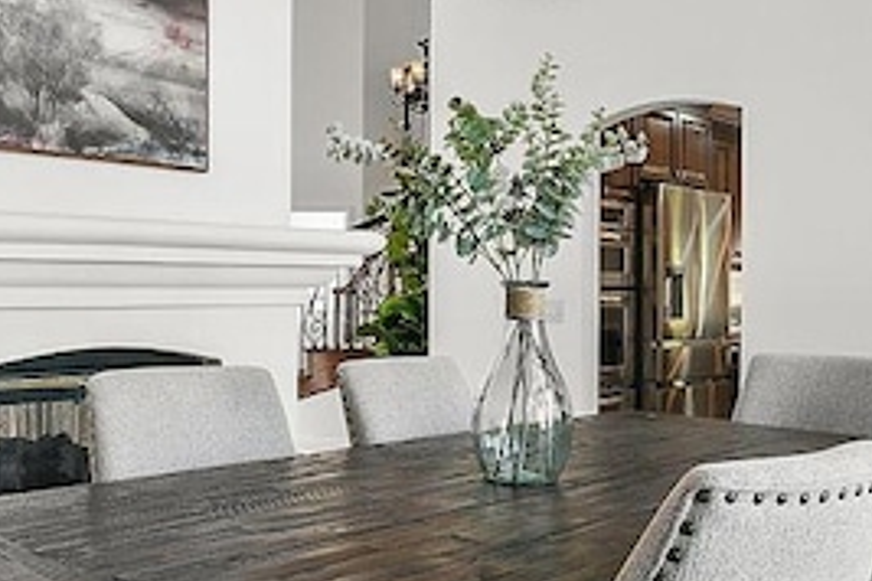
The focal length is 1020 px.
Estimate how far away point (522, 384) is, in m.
1.94
